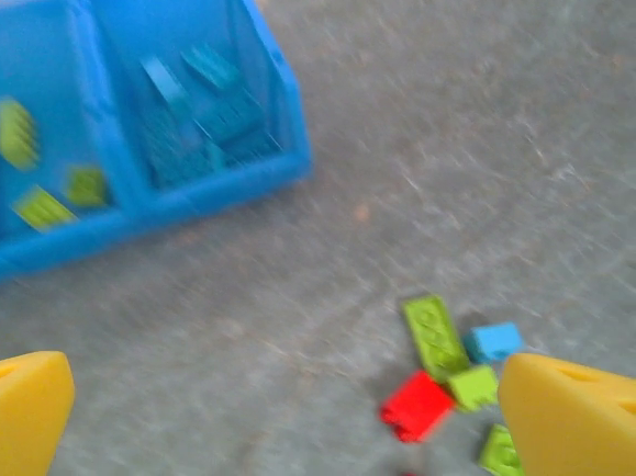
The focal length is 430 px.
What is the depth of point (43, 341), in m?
0.363
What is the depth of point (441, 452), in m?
0.315
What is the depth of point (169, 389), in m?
0.342
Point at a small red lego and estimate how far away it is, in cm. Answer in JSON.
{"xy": [420, 405], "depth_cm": 30.2}
